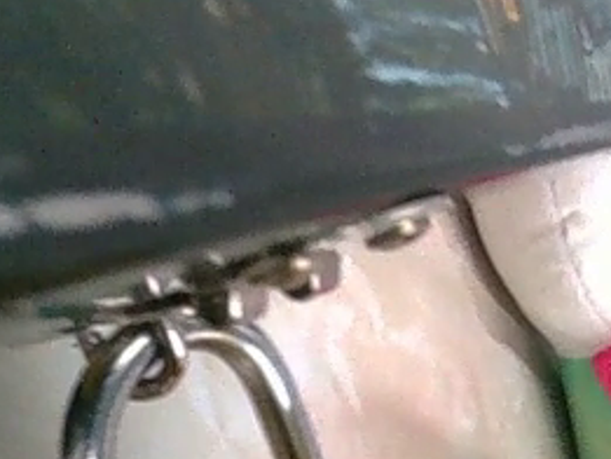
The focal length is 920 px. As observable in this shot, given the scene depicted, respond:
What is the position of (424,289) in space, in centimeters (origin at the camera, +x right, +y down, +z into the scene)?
(3.3, 1.7, 25.9)

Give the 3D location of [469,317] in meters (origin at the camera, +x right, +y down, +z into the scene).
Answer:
(0.049, 0.027, 0.280)

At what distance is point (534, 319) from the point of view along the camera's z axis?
28.7cm

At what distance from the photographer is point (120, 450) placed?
5.70 inches

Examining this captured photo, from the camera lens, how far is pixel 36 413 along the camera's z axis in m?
0.13

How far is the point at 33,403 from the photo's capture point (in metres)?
0.13

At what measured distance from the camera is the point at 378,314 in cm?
23.2

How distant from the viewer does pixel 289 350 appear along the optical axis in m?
0.19

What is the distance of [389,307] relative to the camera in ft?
0.78

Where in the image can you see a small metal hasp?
(218,282)

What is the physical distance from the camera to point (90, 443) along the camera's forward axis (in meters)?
0.08
